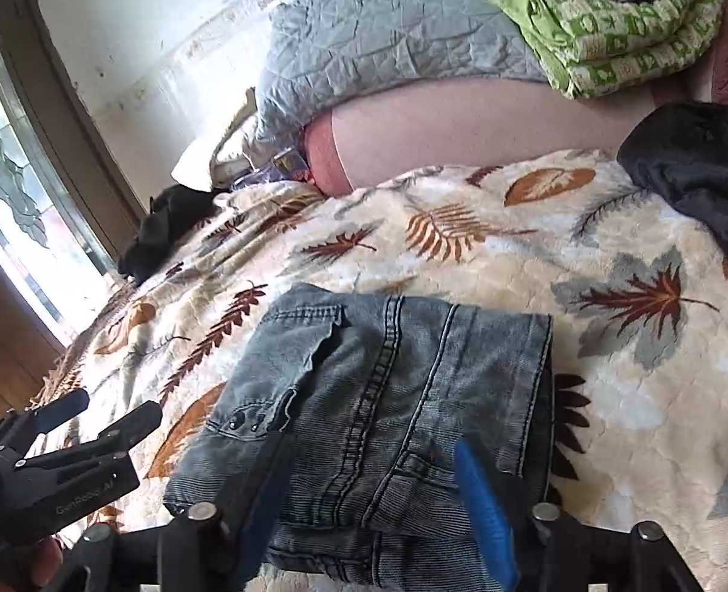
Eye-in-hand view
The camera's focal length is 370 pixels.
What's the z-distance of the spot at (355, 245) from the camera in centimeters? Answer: 50.8
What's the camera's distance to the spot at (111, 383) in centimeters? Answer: 46.0
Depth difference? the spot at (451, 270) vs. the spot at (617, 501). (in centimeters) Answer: 23.3
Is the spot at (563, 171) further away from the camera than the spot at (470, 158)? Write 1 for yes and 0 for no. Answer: 0
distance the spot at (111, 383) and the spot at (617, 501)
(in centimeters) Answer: 61.2
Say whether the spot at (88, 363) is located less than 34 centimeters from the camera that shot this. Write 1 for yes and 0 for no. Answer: 0
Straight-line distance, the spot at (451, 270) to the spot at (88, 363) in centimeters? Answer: 64.0
